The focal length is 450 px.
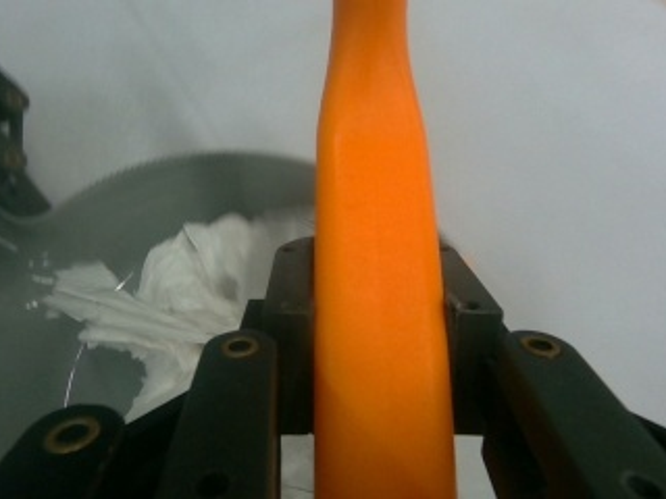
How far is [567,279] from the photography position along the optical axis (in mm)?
196

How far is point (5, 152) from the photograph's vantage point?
0.163 metres

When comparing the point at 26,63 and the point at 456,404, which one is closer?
the point at 456,404

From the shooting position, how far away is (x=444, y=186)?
22.0cm

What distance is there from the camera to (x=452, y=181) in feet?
0.727

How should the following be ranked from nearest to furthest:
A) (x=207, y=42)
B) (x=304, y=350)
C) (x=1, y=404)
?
(x=304, y=350), (x=1, y=404), (x=207, y=42)

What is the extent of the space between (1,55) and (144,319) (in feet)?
0.677

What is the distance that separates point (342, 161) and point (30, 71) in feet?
0.845

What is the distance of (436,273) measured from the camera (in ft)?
0.270

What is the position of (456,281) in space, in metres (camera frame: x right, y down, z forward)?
(0.024, 0.006, 0.087)

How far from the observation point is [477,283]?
0.086 m

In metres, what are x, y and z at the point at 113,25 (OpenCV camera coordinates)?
(-0.137, -0.140, 0.277)

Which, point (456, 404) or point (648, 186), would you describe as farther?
point (648, 186)

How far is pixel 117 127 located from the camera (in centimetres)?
23.5

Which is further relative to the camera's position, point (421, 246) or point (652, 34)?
point (652, 34)

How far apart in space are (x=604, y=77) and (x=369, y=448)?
275mm

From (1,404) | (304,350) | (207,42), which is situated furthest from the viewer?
(207,42)

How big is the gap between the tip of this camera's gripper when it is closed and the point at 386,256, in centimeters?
3.2

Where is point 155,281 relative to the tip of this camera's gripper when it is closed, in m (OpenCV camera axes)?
(-0.079, 0.007, 0.071)

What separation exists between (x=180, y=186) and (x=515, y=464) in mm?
160

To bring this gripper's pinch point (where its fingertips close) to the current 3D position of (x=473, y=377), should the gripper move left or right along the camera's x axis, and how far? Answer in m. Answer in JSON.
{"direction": "right", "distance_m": 0.018}

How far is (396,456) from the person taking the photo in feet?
0.228

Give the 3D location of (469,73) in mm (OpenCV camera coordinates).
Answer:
(78, -101, 261)

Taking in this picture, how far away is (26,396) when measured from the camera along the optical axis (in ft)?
0.517

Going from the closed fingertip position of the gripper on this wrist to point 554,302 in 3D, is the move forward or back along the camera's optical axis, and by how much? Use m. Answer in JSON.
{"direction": "forward", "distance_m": 0.078}

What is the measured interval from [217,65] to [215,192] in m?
0.110

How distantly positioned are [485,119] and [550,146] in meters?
0.035
